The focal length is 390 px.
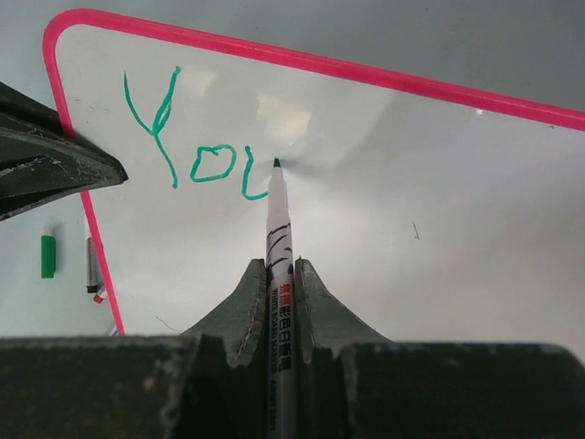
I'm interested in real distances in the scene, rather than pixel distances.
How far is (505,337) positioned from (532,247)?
0.06 meters

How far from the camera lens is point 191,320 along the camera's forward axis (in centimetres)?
29.4

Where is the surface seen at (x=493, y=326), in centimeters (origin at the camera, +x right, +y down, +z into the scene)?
(10.9, 5.9, 21.5)

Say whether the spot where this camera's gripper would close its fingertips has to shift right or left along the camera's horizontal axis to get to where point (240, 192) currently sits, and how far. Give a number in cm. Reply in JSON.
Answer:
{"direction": "left", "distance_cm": 2.4}

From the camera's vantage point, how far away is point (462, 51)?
0.39 metres

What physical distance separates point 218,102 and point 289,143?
36 mm

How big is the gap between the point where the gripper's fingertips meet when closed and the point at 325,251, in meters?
0.06

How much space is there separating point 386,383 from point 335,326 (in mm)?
52

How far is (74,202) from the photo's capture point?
390mm

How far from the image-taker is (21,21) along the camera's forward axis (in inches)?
16.19

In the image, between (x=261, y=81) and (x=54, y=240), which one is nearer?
(x=261, y=81)

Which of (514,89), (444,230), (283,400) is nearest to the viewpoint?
(283,400)

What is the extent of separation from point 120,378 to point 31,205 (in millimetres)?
221

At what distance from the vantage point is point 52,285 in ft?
1.26

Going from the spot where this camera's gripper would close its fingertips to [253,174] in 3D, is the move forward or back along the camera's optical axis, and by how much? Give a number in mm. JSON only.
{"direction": "forward", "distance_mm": 47}

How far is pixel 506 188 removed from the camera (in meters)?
0.17

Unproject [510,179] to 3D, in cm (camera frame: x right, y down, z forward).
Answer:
(9.3, -1.7, 16.9)

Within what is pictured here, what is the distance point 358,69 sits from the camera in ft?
0.51

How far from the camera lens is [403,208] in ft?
0.60

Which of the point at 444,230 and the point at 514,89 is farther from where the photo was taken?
the point at 514,89

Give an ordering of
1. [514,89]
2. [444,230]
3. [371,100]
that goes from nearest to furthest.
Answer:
[371,100], [444,230], [514,89]

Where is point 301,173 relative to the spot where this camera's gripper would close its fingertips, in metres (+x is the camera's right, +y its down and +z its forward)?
(0.007, -0.040, 0.039)

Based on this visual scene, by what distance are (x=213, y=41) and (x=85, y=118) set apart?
0.267ft

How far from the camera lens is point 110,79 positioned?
0.586ft

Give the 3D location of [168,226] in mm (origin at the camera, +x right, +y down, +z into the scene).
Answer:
(-75, 4, 235)

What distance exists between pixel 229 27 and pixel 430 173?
0.31 meters
